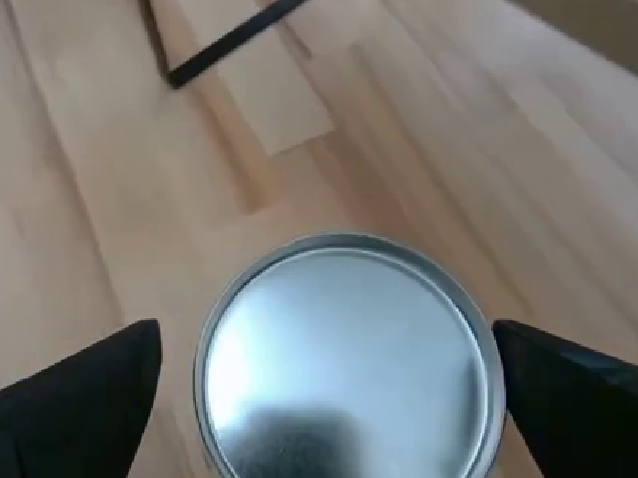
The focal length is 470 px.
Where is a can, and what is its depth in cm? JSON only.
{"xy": [352, 385], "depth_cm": 10.3}
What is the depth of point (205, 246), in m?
0.222
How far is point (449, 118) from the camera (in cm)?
25.5
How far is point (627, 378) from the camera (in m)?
0.074
